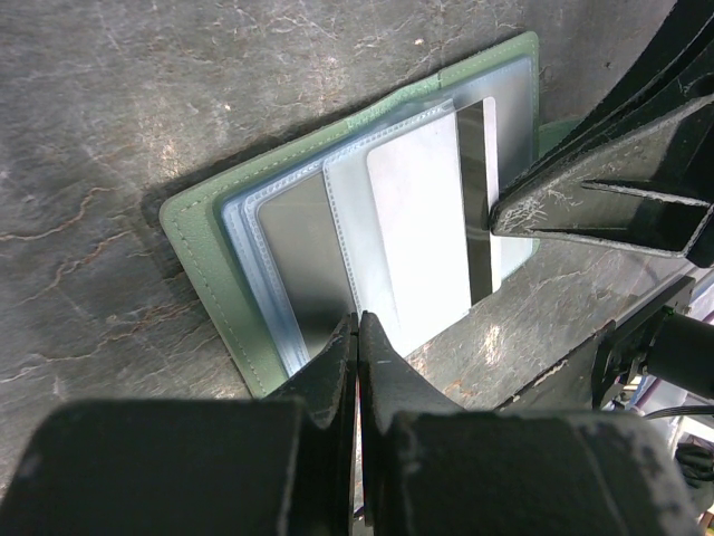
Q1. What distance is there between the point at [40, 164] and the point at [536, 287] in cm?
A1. Roughly 23.3cm

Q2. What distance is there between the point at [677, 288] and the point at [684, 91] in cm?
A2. Roughly 36.5cm

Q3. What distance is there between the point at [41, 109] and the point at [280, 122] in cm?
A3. Roughly 5.5cm

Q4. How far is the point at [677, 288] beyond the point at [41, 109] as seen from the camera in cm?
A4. Roughly 34.7cm

